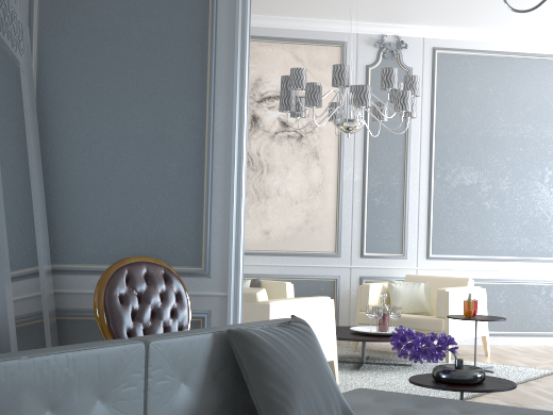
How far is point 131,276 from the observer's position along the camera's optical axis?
154 inches

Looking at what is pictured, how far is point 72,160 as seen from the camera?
418 cm

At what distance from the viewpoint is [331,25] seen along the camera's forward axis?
8058mm

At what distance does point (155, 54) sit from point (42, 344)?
4.60ft

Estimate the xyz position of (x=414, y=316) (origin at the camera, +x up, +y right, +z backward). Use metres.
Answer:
(-0.83, 1.05, -7.12)

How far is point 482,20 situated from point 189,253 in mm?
4530

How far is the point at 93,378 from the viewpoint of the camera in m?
2.18

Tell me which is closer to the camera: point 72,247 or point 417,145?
point 72,247

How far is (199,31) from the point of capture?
4.27 m

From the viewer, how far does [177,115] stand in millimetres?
4246

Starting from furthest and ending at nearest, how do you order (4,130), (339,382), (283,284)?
(283,284) > (339,382) > (4,130)

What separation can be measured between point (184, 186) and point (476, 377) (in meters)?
1.55

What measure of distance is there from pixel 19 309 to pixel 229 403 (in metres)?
0.85

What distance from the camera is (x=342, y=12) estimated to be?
771 cm

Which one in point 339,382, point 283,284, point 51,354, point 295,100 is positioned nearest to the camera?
point 51,354

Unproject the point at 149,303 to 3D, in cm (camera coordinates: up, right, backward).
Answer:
(-40, -53, -392)

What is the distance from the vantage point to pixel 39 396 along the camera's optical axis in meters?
2.05

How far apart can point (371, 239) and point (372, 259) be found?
0.17 meters

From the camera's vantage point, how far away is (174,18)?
4.25 meters

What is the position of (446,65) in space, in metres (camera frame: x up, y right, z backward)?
(1.23, 1.48, -8.22)

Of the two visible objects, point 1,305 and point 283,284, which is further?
point 283,284

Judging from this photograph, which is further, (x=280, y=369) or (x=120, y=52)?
(x=120, y=52)

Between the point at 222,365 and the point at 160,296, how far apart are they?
4.57ft
